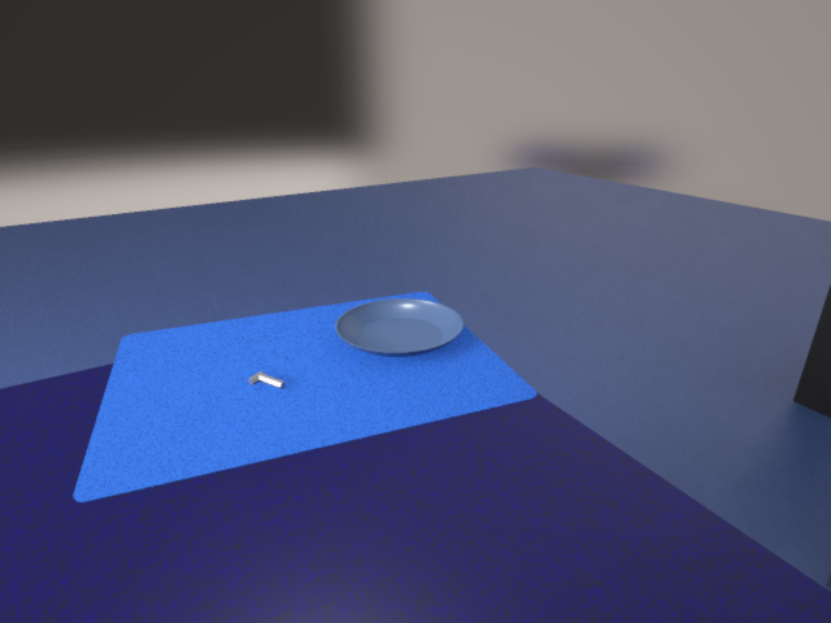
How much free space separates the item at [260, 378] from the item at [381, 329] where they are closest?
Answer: approx. 9.5cm
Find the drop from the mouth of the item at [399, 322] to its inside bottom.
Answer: approx. 2.0cm
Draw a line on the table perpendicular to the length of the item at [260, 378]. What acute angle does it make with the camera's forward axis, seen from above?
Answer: approx. 32°
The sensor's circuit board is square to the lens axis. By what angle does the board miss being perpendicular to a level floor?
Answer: approx. 24°
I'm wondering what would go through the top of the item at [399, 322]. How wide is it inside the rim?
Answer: approx. 16.9cm
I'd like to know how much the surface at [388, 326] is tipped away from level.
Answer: approx. 0°
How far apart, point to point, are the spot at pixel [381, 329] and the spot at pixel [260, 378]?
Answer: approx. 19.2cm
